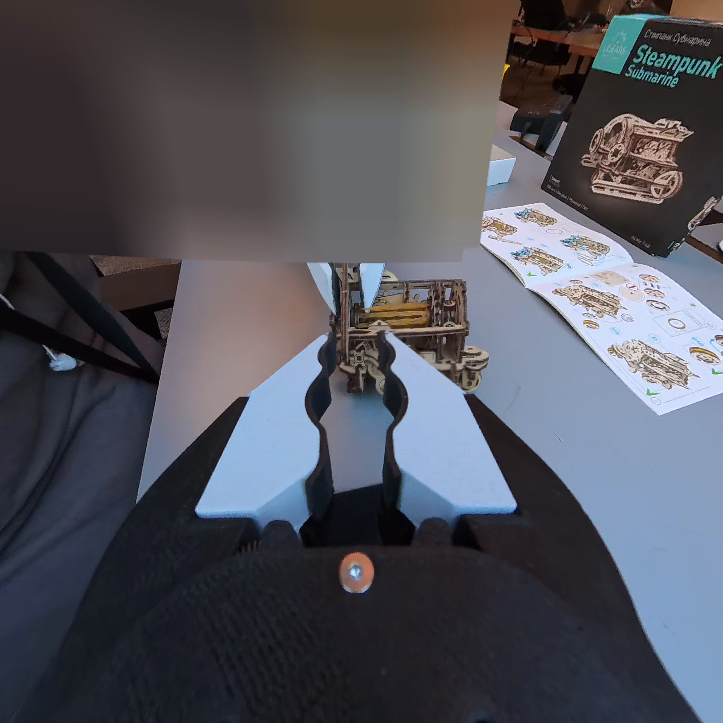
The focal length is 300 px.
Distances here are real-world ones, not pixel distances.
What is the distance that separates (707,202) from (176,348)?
1.682 feet

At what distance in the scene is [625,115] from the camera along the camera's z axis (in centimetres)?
33.4

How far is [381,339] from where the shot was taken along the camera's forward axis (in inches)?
5.00

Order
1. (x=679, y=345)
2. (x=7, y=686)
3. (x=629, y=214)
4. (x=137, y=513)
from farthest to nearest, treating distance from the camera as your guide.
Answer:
1. (x=629, y=214)
2. (x=679, y=345)
3. (x=7, y=686)
4. (x=137, y=513)

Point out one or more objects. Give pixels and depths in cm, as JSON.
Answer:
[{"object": "dark kit box", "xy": [641, 129], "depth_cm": 32.3}, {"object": "panel", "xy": [344, 305], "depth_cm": 18.8}]

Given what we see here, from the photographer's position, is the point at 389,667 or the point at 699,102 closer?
the point at 389,667

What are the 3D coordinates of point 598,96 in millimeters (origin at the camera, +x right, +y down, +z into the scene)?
(276, -308, 353)

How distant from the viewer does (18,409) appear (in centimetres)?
17.6

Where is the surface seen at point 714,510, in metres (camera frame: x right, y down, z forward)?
(0.210, 0.089, 0.181)

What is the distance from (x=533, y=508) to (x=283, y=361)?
213 millimetres

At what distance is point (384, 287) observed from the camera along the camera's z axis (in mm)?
207

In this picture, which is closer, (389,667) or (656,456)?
(389,667)

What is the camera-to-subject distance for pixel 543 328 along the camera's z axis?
0.901ft

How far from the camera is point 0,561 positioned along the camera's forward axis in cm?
17.0

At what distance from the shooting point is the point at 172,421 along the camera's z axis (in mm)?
214

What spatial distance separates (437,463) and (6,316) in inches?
9.43

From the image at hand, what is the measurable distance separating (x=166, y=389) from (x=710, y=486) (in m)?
0.37

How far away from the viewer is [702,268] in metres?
0.33
